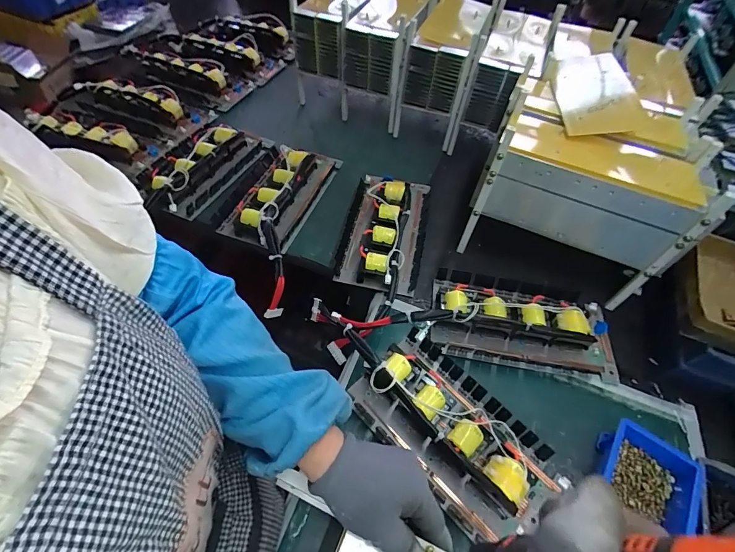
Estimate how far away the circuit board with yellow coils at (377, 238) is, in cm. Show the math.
Edge pixels: (395, 179), (374, 290)
Physical span ≈ 21.0 cm
Span in the image = √((395 - 374)² + (290 - 179)²) = 113 px
Focal length ≈ 370 px
Distance = focal length · physical span / span in the image = 370 · 21.0 / 113 = 68.8 cm
